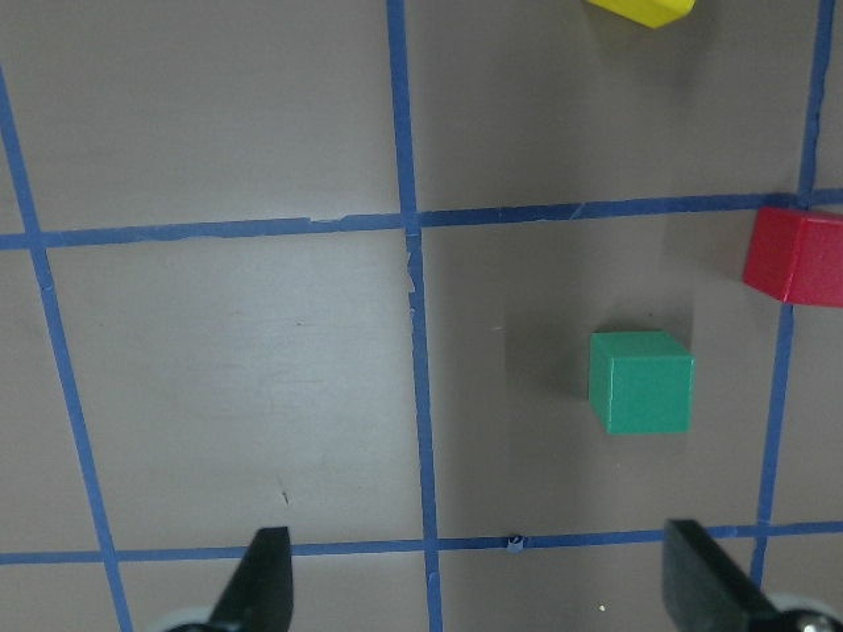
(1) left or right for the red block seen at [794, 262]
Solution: Right.
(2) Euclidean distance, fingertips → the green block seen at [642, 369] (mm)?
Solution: 228 millimeters.
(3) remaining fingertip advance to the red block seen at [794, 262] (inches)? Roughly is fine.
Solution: 7 inches.
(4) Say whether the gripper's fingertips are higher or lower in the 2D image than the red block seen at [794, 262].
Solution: Lower.
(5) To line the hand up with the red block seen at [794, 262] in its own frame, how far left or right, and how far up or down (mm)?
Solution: Right: 191 millimeters / up: 68 millimeters.
